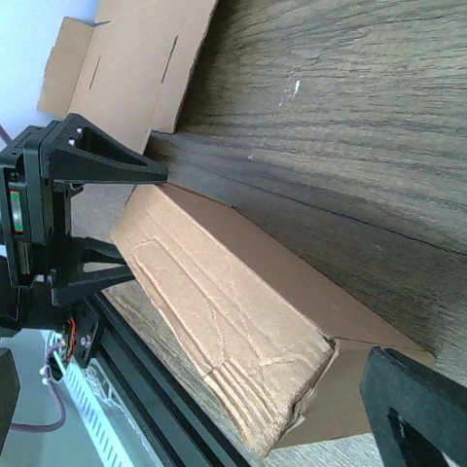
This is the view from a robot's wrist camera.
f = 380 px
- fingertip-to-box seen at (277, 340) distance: 2.5 inches
